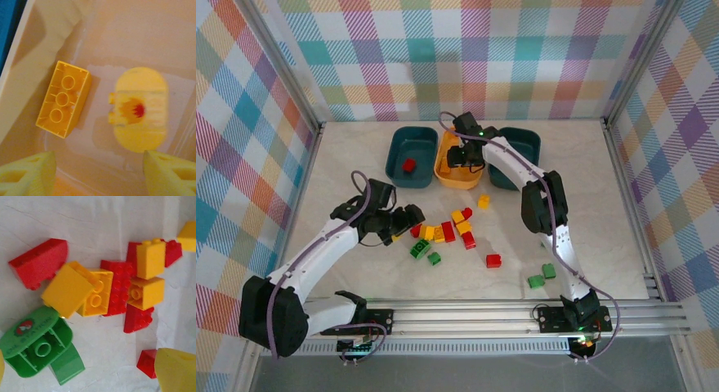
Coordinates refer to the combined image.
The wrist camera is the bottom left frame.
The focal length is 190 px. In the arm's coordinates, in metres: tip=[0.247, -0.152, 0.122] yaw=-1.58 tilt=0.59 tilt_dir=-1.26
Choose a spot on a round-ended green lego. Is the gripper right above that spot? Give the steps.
Round-ended green lego: at (34, 345)
Where the gripper would land: (18, 299)
Error right in the image ≈ -0.001 m
Error up in the image ≈ -0.028 m
Image right, in the arm's axes = (cos(yaw), sin(yaw)) = (cos(-1.58), sin(-1.58)) = (-0.009, -1.000)
Image up, in the arm's axes = (-sin(yaw), cos(yaw)) = (1.000, -0.009)
Move = error right × image right + error up × image up = -0.001 × (-0.009, -1.000) + (-0.028) × (1.000, -0.009) = (-0.028, 0.001) m
Target = tip + move = (0.247, -0.152) + (-0.028, 0.001) = (0.219, -0.151) m
Length of the move = √((-0.028)² + 0.001²) = 0.028 m
Lined up (within 0.02 m)? 0.028 ≥ 0.02, so no
